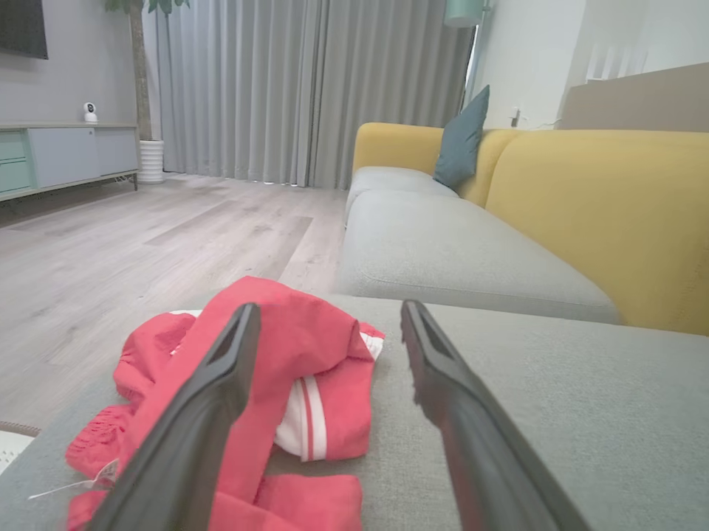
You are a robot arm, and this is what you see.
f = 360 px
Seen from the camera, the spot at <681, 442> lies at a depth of 309 millimeters.
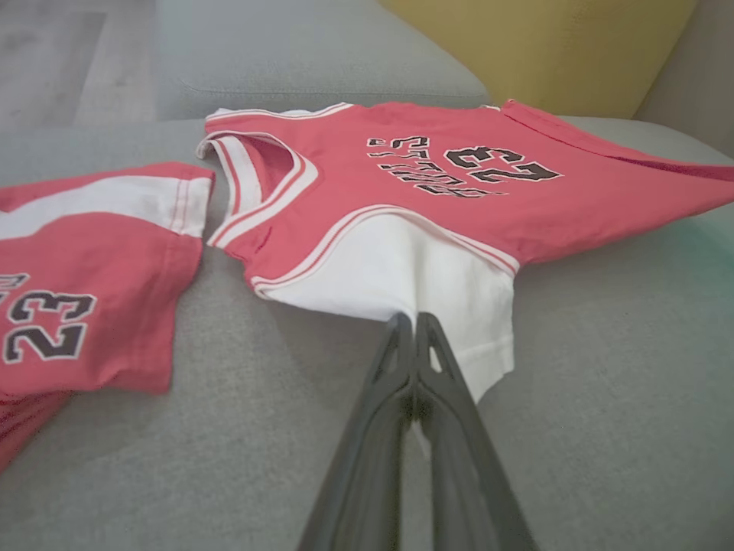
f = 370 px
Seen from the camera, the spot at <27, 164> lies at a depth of 311 millimeters.
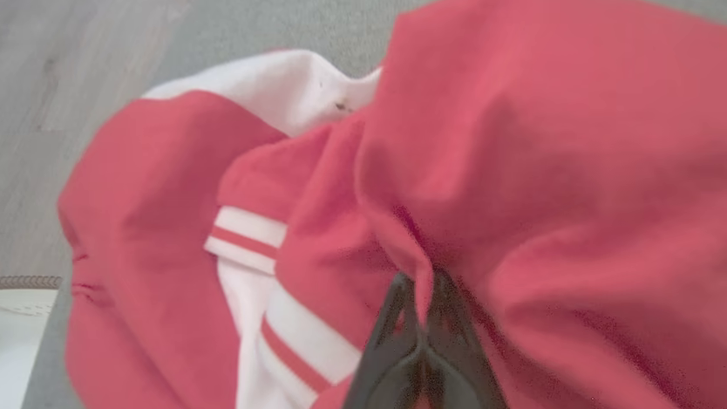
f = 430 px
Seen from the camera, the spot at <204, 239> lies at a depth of 132 millimeters.
